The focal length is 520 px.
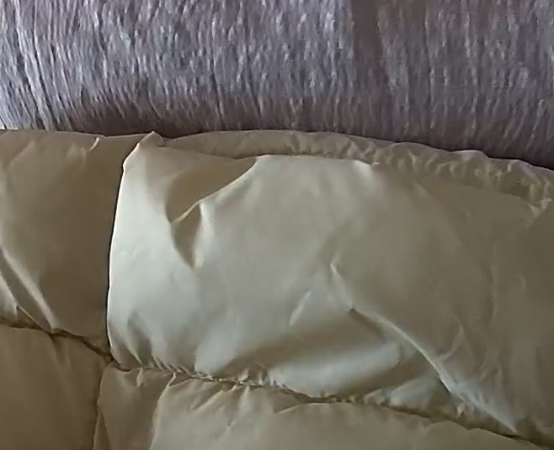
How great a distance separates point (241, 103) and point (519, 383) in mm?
117

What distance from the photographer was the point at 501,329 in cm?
9.4

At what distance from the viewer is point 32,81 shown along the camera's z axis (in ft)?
0.564

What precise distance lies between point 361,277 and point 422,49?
3.13 inches

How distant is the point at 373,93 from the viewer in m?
0.152

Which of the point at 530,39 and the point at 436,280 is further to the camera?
the point at 530,39

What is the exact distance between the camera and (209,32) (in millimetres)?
151

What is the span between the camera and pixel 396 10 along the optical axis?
0.440ft

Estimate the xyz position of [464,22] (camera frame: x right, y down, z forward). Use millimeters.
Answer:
(49, -59, 132)

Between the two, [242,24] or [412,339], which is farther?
[242,24]

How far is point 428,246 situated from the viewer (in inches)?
3.85

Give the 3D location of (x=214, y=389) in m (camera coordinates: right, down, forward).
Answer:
(-0.014, 0.035, 0.107)

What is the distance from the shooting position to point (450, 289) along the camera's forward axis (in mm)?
95

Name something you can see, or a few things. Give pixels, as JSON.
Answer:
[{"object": "cream quilted puffer jacket", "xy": [348, 300]}]

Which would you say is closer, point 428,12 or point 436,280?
point 436,280

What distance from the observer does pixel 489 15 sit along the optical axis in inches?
5.08

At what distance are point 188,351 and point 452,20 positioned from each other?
0.363ft

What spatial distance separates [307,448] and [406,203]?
5.2cm
